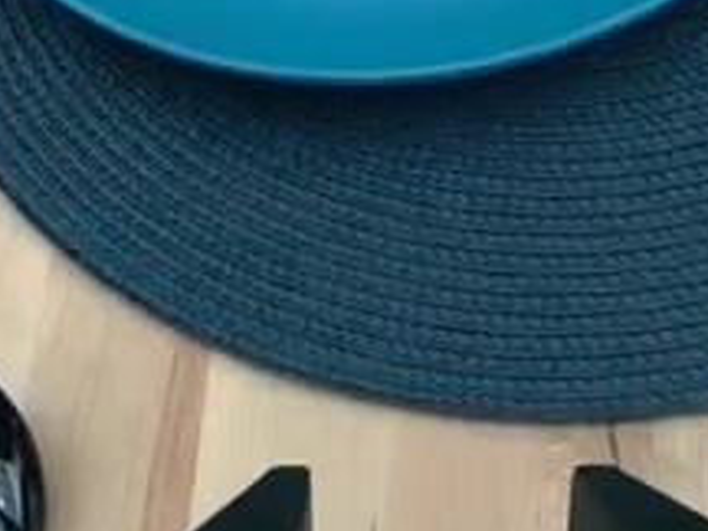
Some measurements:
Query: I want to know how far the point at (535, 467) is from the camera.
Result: Depth: 235 millimetres.
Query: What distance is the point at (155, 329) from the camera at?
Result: It's roughly 258 millimetres from the lens.
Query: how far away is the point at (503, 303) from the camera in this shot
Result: 250 millimetres from the camera.
